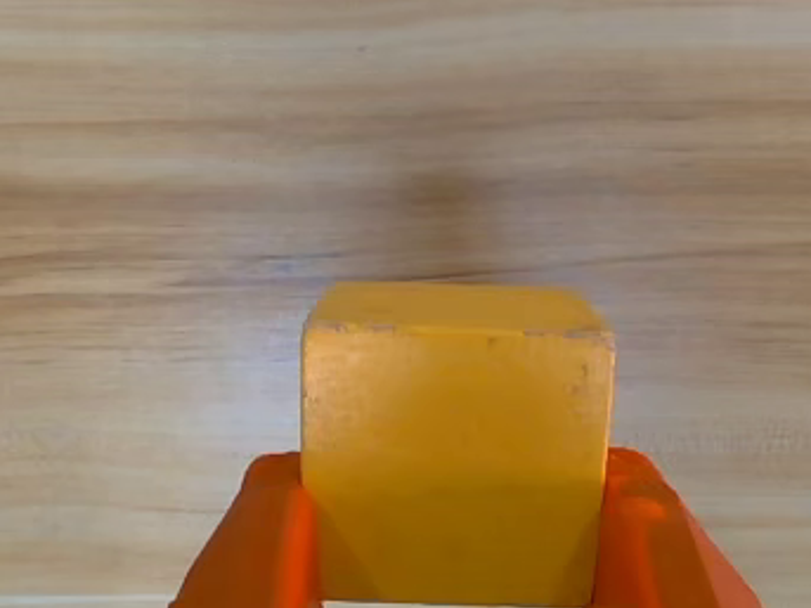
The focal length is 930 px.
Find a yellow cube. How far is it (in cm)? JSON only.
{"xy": [455, 400], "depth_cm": 12.4}
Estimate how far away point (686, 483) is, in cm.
27.6
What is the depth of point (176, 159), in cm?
24.9
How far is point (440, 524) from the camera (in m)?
0.130
